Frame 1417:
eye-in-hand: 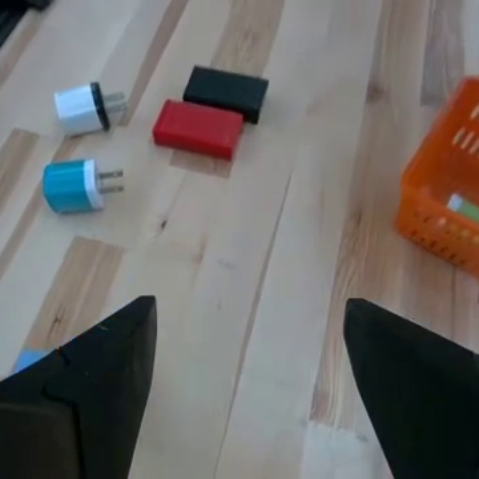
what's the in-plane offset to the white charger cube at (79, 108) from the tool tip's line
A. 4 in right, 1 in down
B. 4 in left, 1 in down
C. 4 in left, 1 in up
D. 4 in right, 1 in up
C
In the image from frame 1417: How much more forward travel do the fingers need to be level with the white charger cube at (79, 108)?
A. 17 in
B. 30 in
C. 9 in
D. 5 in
C
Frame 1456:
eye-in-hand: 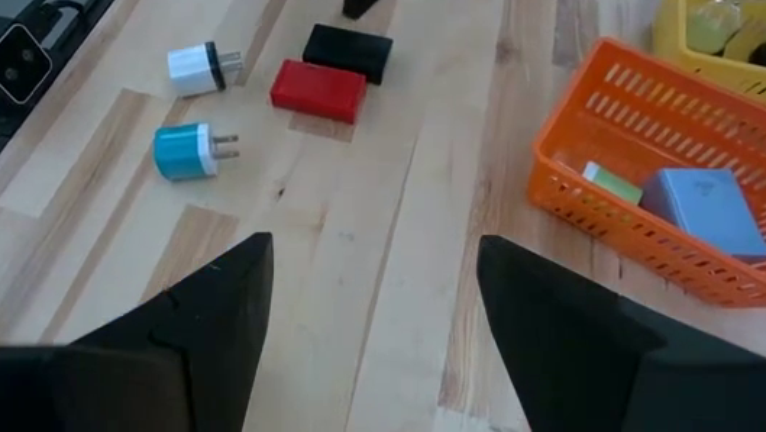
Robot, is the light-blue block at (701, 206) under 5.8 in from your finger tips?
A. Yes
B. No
B
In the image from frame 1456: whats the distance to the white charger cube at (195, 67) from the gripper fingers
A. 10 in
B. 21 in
A
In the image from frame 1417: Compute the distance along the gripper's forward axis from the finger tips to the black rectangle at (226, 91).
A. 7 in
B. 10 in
B
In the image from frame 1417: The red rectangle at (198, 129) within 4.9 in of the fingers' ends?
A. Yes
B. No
B
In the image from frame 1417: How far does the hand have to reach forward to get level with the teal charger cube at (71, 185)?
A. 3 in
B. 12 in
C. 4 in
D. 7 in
D
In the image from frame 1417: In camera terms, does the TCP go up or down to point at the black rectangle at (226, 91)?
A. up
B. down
A
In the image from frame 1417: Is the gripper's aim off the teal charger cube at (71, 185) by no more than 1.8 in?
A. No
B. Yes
A
